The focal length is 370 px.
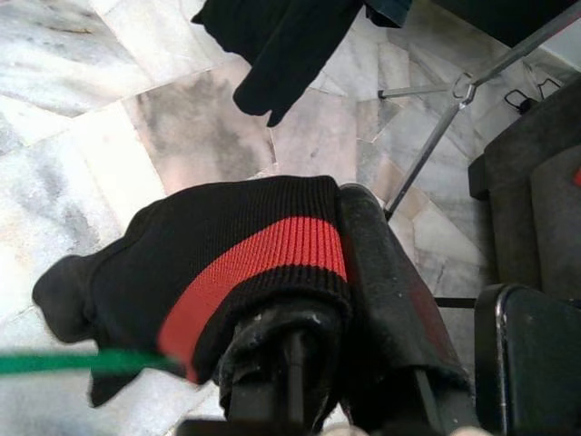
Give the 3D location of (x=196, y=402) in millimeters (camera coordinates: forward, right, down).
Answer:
(650, -169, 336)

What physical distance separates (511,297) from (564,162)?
510 mm

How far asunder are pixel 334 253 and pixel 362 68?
118.4cm

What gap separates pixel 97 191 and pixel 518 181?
1.001 metres

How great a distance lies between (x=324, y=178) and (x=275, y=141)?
84.2 cm

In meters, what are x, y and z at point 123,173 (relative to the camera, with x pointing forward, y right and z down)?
(0.740, -0.340, -0.085)

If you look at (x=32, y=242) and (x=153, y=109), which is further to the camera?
(x=153, y=109)

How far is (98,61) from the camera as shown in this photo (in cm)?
80.1

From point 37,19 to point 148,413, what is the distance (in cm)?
83.4

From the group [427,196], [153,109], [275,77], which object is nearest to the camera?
[275,77]

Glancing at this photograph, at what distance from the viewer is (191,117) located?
83.8cm

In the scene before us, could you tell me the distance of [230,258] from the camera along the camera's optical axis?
0.235 ft

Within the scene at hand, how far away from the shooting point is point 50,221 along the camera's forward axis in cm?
66.0

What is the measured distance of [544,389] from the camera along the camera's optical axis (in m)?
0.470

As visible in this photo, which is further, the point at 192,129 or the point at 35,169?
the point at 192,129

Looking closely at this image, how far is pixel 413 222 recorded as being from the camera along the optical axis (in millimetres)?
995

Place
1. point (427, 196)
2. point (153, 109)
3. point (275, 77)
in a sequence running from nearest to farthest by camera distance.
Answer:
point (275, 77) < point (153, 109) < point (427, 196)

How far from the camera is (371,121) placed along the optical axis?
1.062m

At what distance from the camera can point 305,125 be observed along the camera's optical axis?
0.961 metres

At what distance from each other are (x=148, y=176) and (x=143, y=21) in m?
0.413

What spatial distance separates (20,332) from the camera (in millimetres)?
588

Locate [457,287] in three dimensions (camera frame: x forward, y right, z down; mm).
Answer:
(976, 445, 194)
